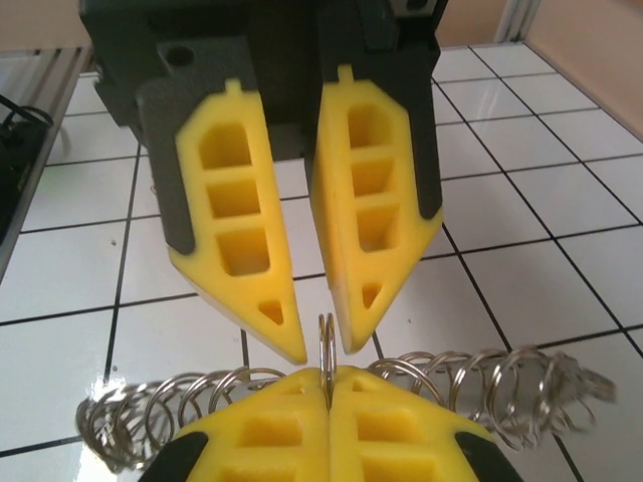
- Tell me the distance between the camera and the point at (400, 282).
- About 9.6 centimetres.
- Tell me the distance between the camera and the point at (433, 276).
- About 34.9 centimetres.
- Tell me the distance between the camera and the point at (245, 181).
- About 8.9 centimetres.
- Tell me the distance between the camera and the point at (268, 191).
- About 8.9 centimetres.
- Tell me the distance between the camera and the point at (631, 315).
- About 32.8 centimetres.
